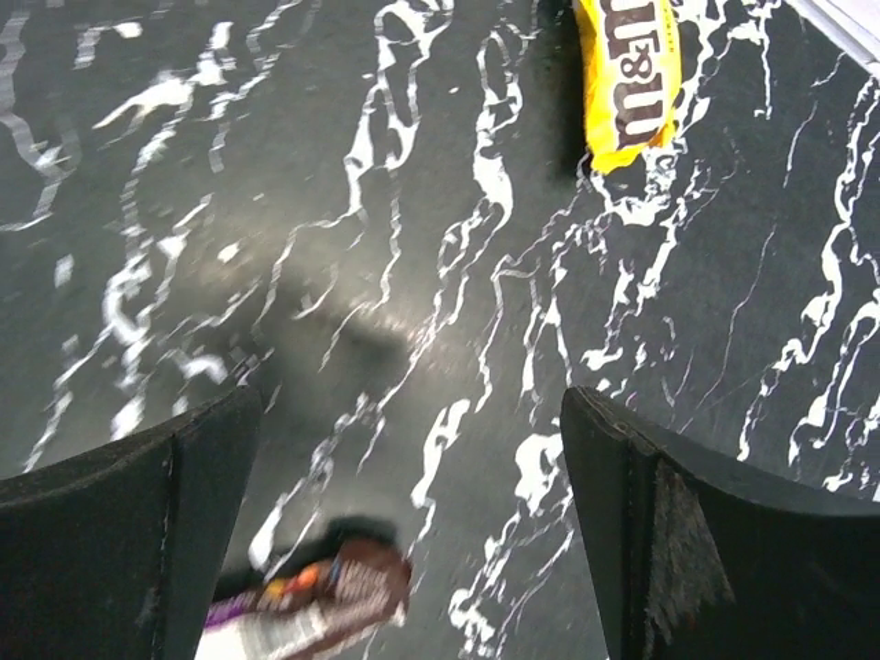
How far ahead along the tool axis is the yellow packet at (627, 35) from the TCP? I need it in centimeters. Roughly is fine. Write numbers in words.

sixteen centimetres

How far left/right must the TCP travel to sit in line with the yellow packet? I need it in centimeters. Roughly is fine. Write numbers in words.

right by nine centimetres

